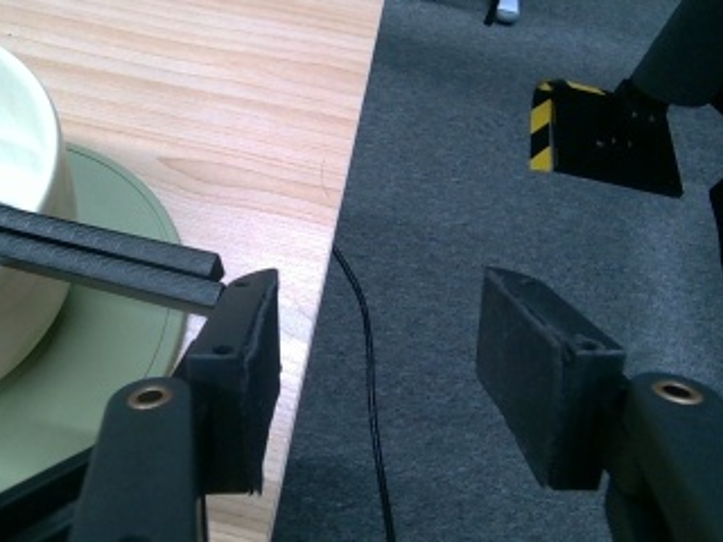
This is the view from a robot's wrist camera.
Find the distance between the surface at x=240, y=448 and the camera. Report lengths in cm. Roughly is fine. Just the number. 7
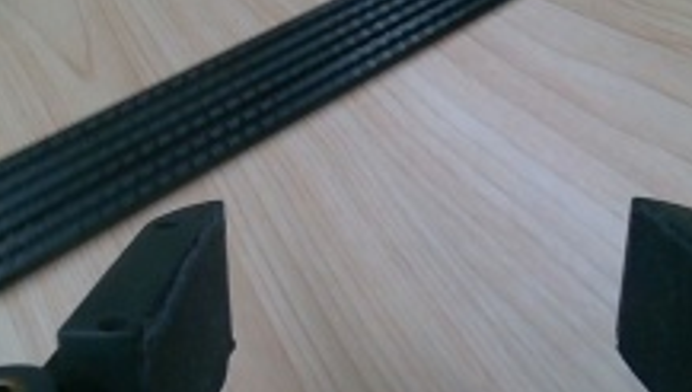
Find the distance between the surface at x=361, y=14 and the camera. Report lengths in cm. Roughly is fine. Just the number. 20
